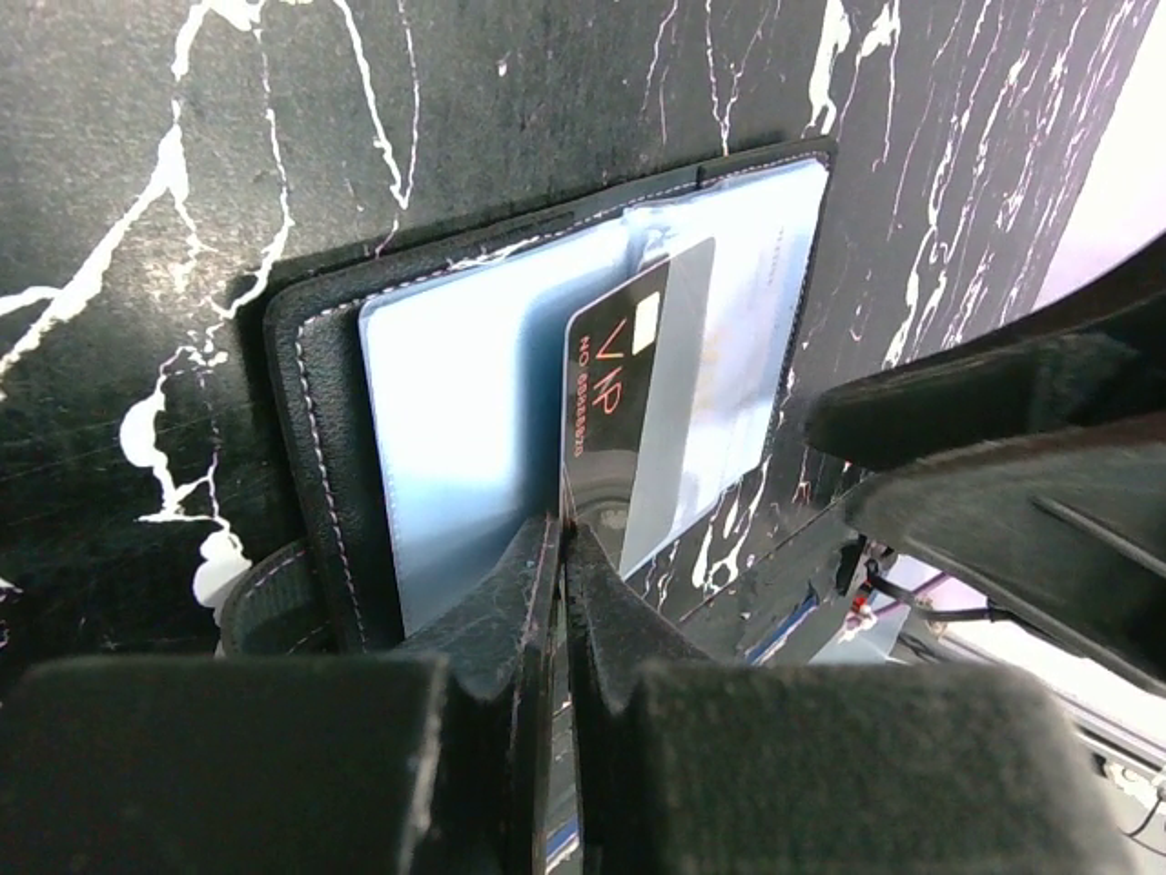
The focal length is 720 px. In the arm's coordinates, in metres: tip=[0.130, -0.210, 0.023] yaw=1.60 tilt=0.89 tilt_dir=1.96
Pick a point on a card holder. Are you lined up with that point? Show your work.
Card holder: at (314, 336)
Going straight down, the gripper lands at: (521, 510)
Gap right in the image ≈ -0.041 m
Gap up in the image ≈ 0.058 m
Image right, in the arm's axes = (cos(yaw), sin(yaw)) = (cos(1.60), sin(1.60)) = (-0.029, 1.000)
Image up, in the arm's axes = (-sin(yaw), cos(yaw)) = (-1.000, -0.029)
Move = gap right × image right + gap up × image up = -0.041 × (-0.029, 1.000) + 0.058 × (-1.000, -0.029) = (-0.057, -0.043) m
Target = tip + move = (0.130, -0.210) + (-0.057, -0.043) = (0.073, -0.253) m
Length of the move = √((-0.057)² + (-0.043)²) = 0.071 m
Lined up (within 0.02 m)? 0.071 ≥ 0.02, so no
